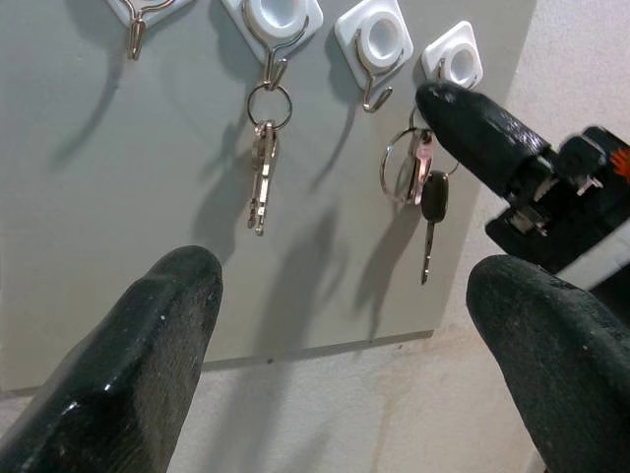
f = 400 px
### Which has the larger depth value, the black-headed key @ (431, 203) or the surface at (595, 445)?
the black-headed key @ (431, 203)

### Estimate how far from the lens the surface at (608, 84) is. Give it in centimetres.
about 35.3 centimetres

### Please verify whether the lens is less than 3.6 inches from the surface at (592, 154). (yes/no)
no

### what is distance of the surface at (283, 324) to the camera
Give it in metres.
about 0.263 metres

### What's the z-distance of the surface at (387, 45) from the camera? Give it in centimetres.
about 22.0 centimetres

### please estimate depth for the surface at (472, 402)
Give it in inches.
about 16.5 inches

